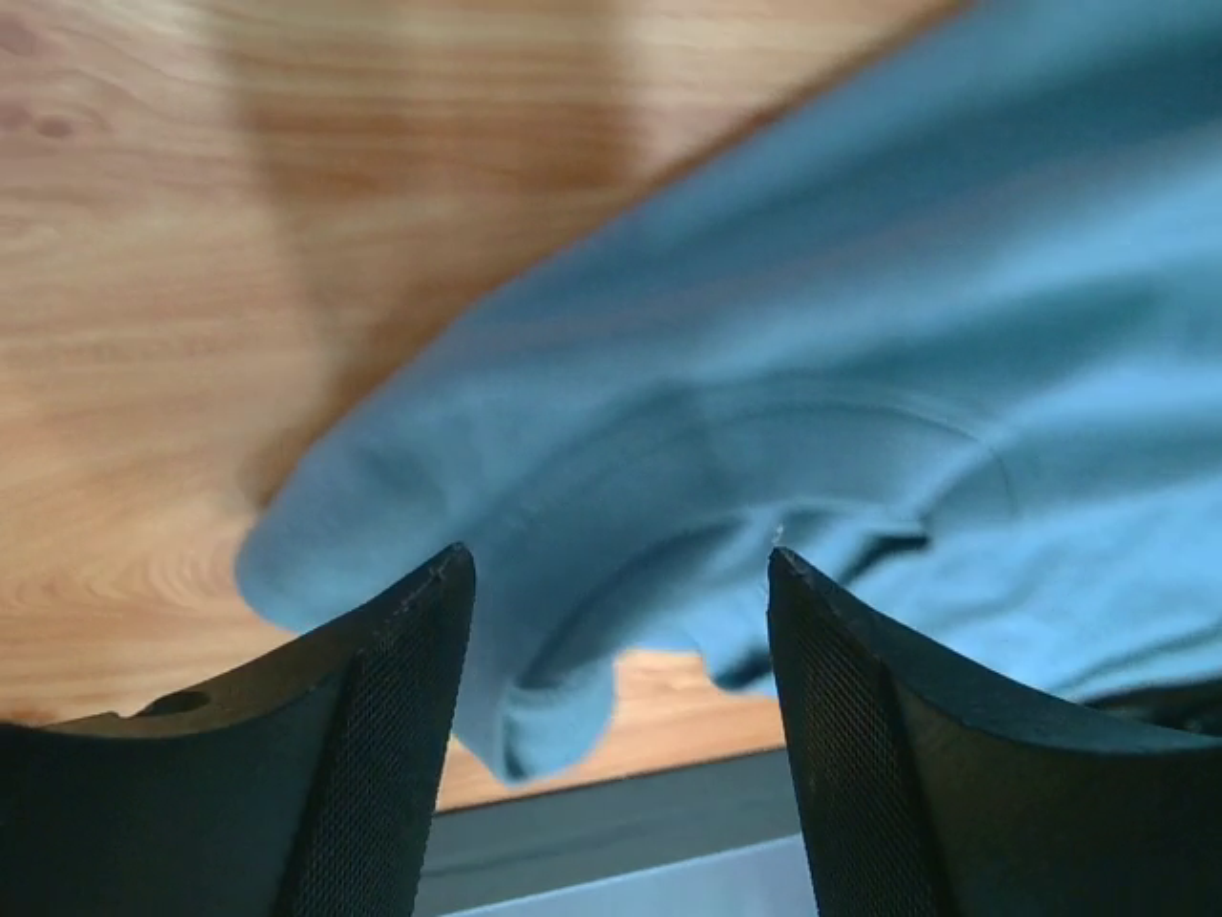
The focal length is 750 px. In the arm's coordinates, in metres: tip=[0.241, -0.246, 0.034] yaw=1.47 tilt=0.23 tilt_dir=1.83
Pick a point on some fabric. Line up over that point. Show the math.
Fabric: pixel (905, 344)
Where the gripper would land: (596, 481)
Offset right in the picture: about 0.064 m
Offset up in the picture: about 0.031 m
Picture right, in the arm's axes = (cos(yaw), sin(yaw)) = (cos(1.47), sin(1.47)) = (0.101, 0.995)
Picture up, in the arm's axes = (-sin(yaw), cos(yaw)) = (-0.995, 0.101)
Move = offset right * picture right + offset up * picture up = 0.064 * (0.101, 0.995) + 0.031 * (-0.995, 0.101) = (-0.024, 0.067) m
Target = tip + move = (0.241, -0.246) + (-0.024, 0.067) = (0.217, -0.179) m
Distance to move = sqrt((-0.024)^2 + 0.067^2) = 0.071 m
Lined up to begin with (within 0.02 m)? 0.071 >= 0.02, so no
